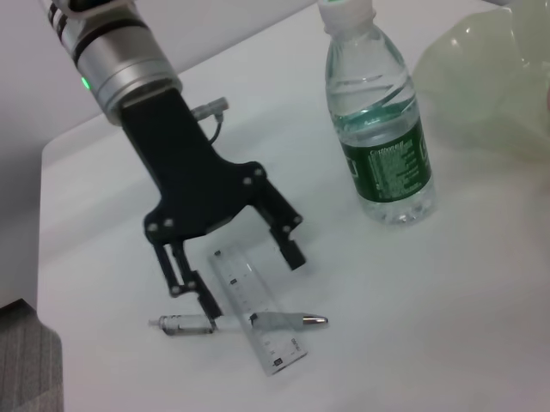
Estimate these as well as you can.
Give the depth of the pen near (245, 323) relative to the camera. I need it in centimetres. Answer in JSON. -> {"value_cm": 38.2}
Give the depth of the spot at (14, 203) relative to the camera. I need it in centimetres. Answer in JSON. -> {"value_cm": 82.4}
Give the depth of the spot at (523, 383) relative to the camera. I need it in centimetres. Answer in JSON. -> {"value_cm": 28.8}
